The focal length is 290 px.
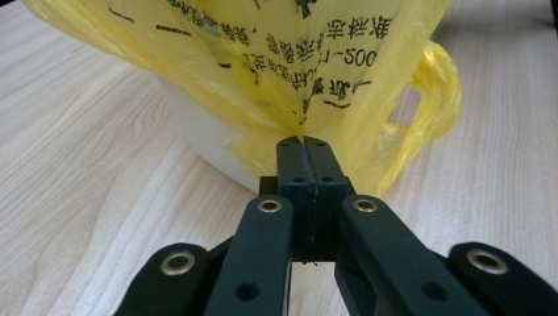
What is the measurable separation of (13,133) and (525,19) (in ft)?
1.52

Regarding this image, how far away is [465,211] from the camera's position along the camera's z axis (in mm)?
157

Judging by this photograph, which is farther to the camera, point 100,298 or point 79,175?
point 79,175

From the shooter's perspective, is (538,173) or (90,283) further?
(538,173)

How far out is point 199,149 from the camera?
176 millimetres

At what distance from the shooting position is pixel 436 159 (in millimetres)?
180

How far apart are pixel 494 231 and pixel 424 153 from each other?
2.25 inches

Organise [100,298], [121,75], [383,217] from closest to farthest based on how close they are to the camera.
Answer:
[383,217], [100,298], [121,75]

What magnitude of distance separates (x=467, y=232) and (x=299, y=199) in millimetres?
118

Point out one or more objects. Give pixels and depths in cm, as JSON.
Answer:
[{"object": "white bin", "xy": [203, 141], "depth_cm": 16.6}]

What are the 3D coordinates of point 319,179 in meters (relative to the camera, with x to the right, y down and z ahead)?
(0.012, 0.006, 0.084)

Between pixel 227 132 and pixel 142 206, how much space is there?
0.07 m

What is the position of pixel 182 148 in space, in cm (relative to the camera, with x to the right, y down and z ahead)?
(-6.6, -0.7, 19.5)

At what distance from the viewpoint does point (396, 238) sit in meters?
0.06

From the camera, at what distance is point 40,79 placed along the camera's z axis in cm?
25.5

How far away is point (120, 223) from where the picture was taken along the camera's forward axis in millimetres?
161

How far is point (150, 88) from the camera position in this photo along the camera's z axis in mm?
239

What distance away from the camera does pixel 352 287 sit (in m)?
0.07
